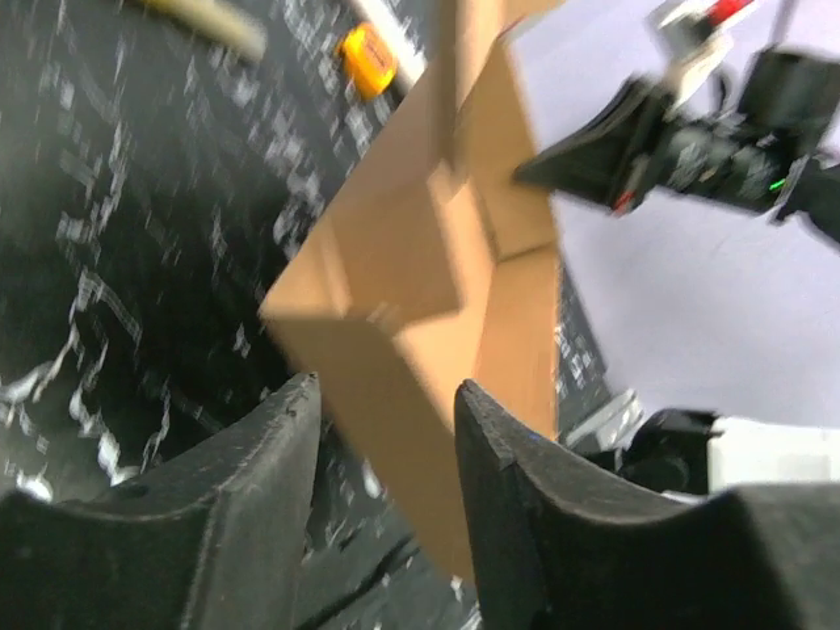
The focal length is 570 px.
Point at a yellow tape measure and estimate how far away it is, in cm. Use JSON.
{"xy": [369, 64], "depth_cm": 53.1}
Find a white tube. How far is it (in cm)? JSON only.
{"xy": [397, 40], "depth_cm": 58.4}
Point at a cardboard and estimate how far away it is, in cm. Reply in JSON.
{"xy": [412, 301], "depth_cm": 22.8}
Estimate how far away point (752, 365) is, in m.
0.727
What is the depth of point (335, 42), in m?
0.538
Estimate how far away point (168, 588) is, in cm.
5.4
